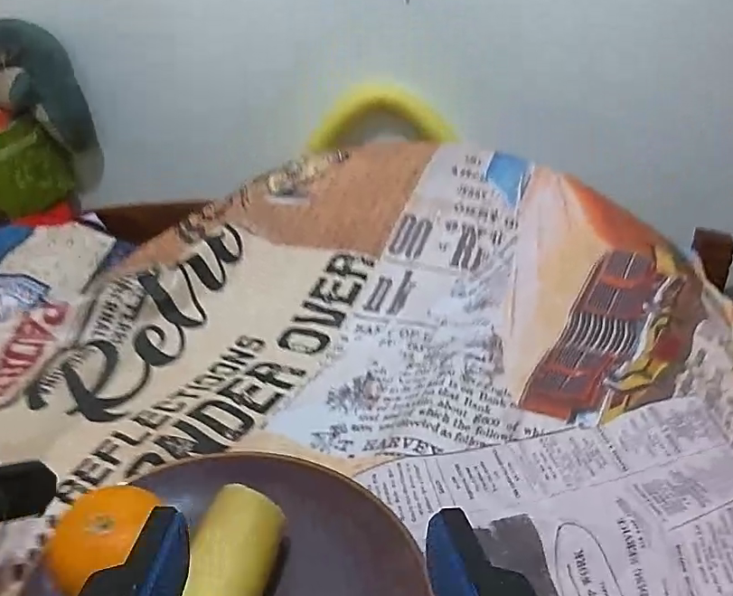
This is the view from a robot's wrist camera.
How far back from the lens is the spot at pixel <619, 250>? A rough figure will do.
Answer:
0.5 m
Using depth, how far is the spot at pixel <619, 250> from the spot at pixel <123, 89>? A rough figure will do.
Answer:
1.5 m
Which object, the spot at pixel <195, 502> or the spot at pixel <123, 89>, has more distance to the camera?
Answer:
The spot at pixel <123, 89>
How far apart are the spot at pixel <11, 134> and the spot at pixel <79, 197> in real space, point to point? A rough figure will do.
Answer:
0.4 m
Please estimate how far the spot at pixel <149, 10> lies from the spot at pixel <28, 386>. A rough figure will do.
Answer:
1.4 m
Check if the spot at pixel <11, 134> is closer to camera than the spot at pixel <79, 197>.
Answer:
Yes
whats closer to the camera the spot at pixel <28, 386> or the spot at pixel <149, 10>
Answer:
The spot at pixel <28, 386>
